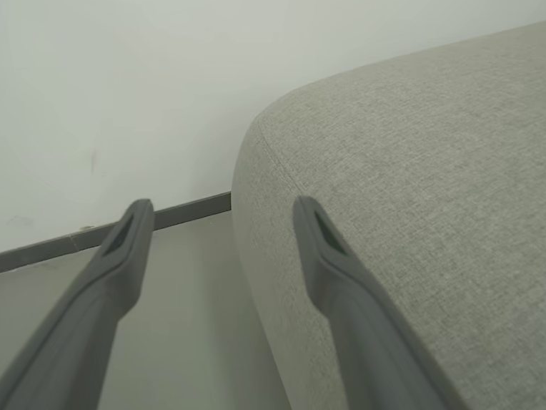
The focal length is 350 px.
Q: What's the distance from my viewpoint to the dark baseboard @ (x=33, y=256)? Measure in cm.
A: Depth: 67.6 centimeters.
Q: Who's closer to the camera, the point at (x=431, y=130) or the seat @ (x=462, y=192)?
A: The seat @ (x=462, y=192) is in front.
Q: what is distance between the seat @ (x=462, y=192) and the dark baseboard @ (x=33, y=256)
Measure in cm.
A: About 77.6 centimeters, straight-line.
